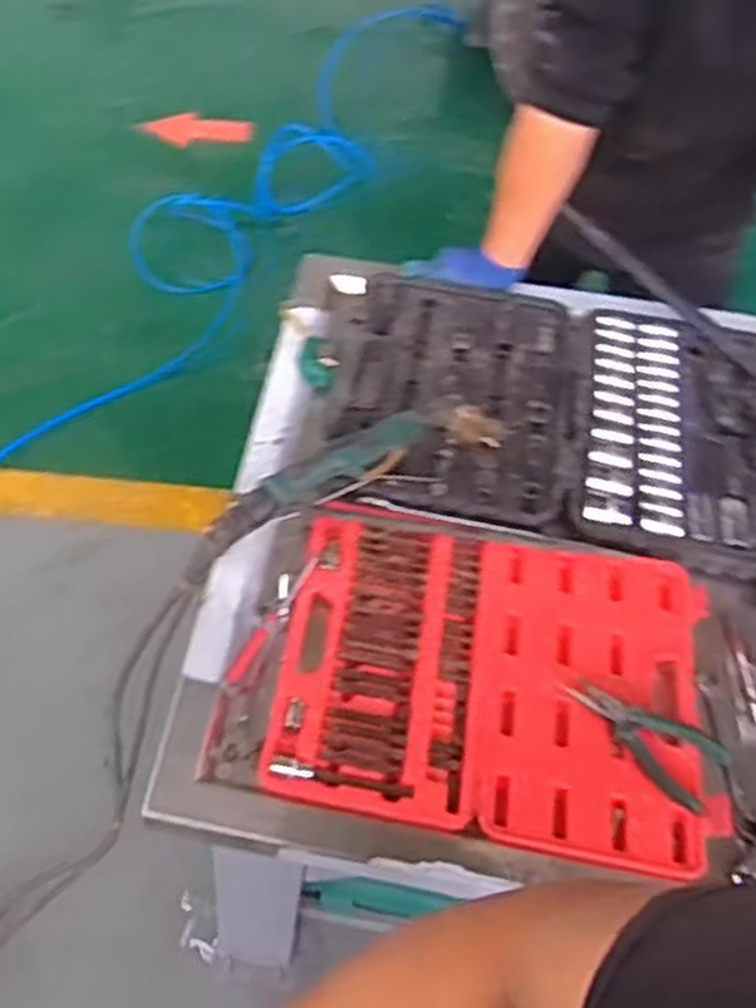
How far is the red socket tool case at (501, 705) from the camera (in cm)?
87.4
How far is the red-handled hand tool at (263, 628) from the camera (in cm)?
92.9
